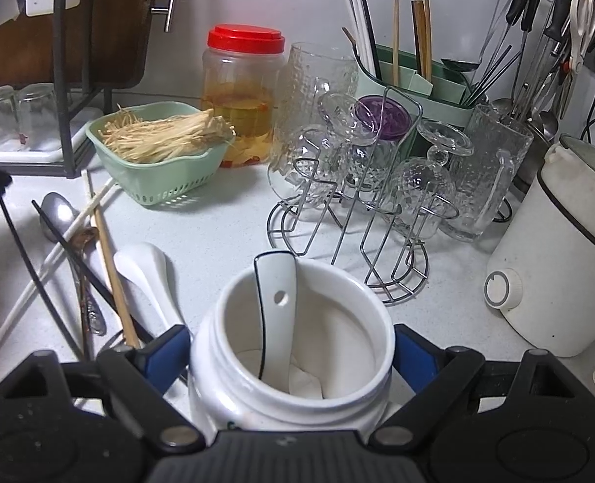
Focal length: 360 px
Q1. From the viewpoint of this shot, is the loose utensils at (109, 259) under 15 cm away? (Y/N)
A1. N

